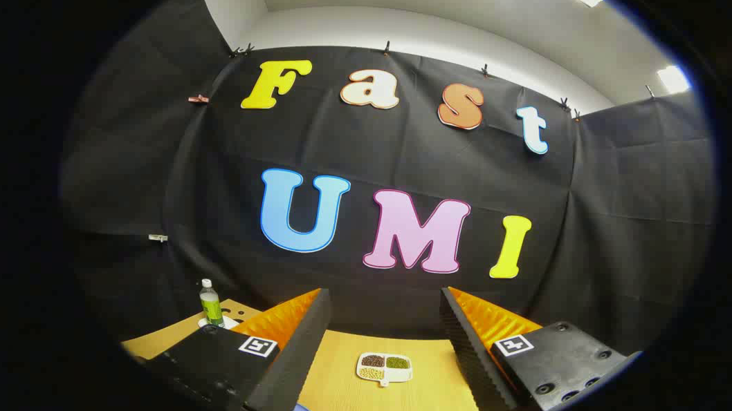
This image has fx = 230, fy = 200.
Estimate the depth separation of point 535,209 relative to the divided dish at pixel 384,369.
It's 0.279 metres farther away.
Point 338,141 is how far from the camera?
0.780 metres from the camera.
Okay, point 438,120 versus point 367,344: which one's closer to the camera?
Point 367,344 is in front.
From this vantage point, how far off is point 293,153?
Approximately 0.784 metres.
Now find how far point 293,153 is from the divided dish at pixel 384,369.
Just about 0.862 metres.
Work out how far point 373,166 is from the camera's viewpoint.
0.774 metres, roughly.
